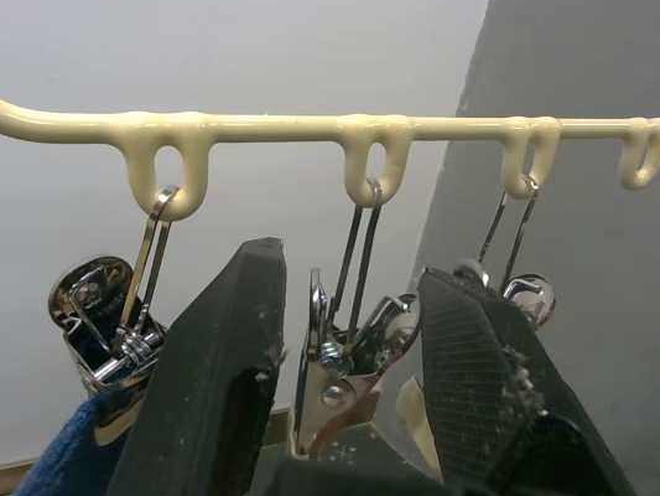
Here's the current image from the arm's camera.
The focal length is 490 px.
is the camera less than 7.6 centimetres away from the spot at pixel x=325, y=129 nope
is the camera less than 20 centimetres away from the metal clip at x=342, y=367 yep
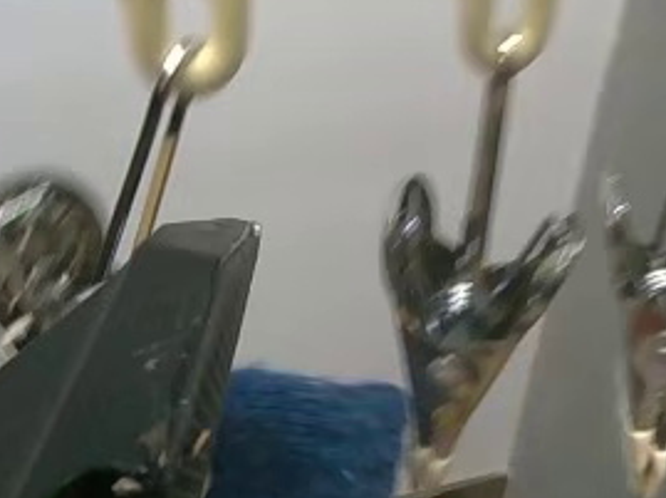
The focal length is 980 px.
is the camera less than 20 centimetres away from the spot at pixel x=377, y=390 yep
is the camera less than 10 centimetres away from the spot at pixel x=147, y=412 yep
